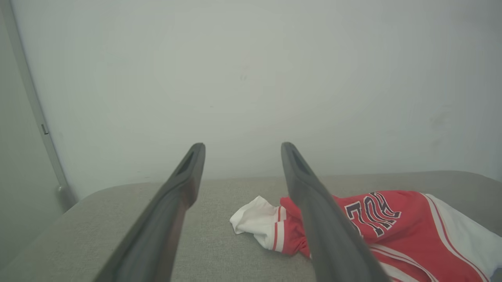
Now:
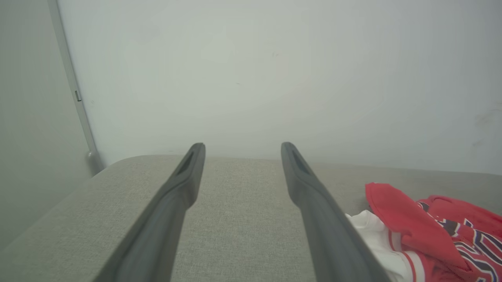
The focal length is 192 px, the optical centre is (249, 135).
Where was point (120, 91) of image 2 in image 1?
[90, 121]
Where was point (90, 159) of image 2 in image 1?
[60, 194]
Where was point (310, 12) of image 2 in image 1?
[272, 37]
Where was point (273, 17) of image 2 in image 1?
[238, 43]
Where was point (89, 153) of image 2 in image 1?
[59, 188]
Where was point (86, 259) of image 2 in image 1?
out of view
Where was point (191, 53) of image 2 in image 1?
[162, 80]
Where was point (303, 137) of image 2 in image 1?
[278, 152]
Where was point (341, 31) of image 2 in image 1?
[301, 53]
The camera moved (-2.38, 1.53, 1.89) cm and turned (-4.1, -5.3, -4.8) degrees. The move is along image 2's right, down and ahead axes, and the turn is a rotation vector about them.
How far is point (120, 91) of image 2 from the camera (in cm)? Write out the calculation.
In image 1: (90, 121)
Lens distortion: small
Without the rotation = (90, 121) rotated by (4.1, 5.3, 4.8) degrees = (119, 97)
Parallax in y = 97 - 91 = 6 px, too small to triangulate
Estimated depth ≈ 62.4 cm
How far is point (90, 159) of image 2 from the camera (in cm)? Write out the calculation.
In image 1: (60, 194)
Lens distortion: too large to triangulate
Estimated depth ≈ 69.3 cm
